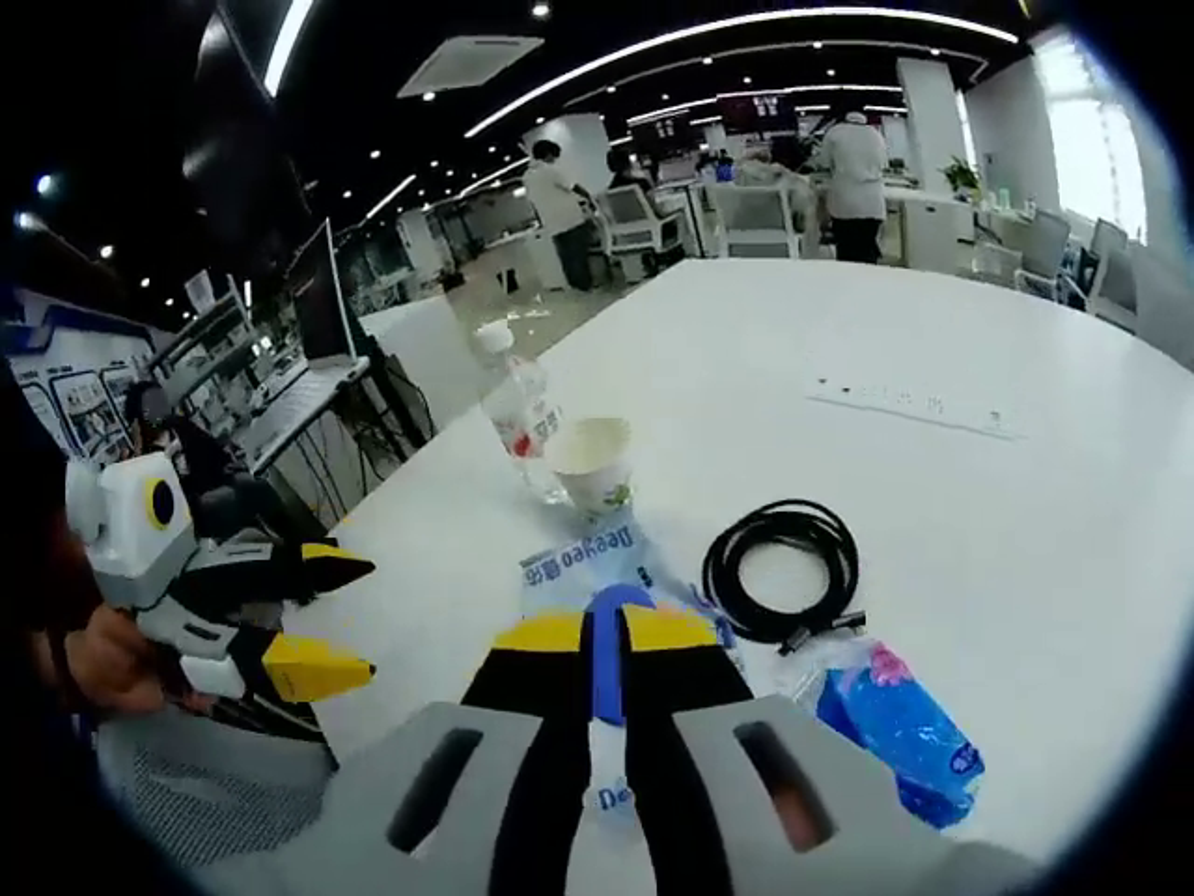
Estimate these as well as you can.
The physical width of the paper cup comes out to 0.062 meters.
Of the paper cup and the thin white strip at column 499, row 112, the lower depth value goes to the paper cup.
